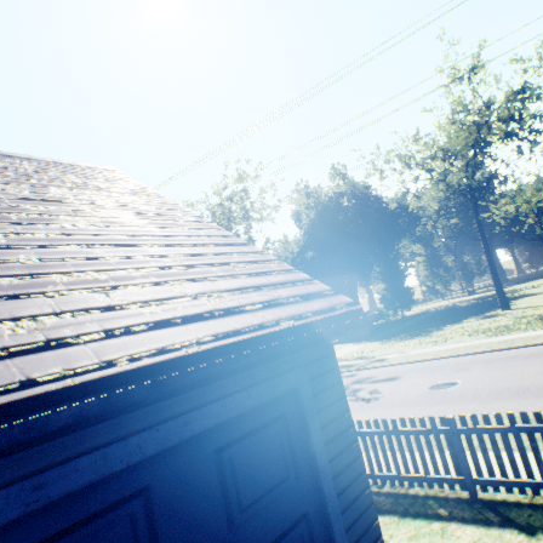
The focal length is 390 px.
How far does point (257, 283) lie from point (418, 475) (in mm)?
5137

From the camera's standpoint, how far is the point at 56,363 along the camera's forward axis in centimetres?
261

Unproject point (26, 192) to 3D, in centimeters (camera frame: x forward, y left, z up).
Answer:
(575, 344, 115)

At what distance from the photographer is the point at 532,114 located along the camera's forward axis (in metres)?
30.6

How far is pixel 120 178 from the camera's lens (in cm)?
835

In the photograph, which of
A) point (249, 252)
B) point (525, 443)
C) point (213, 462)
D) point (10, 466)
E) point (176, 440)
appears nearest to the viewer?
point (10, 466)

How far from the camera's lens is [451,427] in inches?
260

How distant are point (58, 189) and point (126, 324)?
13.6 ft

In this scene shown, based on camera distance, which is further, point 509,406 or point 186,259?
point 509,406

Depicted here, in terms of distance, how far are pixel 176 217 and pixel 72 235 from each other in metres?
2.15

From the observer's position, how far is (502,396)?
10.9 metres

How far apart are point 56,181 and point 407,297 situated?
203 ft

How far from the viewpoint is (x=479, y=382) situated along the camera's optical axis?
42.5ft

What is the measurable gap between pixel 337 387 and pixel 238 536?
1828 mm

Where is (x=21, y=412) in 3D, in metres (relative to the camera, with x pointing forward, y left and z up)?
(2.34, 1.37, -0.77)

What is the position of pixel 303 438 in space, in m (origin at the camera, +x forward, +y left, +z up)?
(4.09, -0.35, -1.69)

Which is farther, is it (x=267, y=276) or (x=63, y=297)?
(x=267, y=276)

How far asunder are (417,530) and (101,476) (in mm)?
5448

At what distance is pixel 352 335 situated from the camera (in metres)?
51.3

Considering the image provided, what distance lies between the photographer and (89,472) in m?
2.66

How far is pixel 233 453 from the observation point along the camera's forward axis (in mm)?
3475

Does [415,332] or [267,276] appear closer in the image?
[267,276]

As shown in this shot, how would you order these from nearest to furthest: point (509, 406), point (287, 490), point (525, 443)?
point (287, 490) < point (525, 443) < point (509, 406)
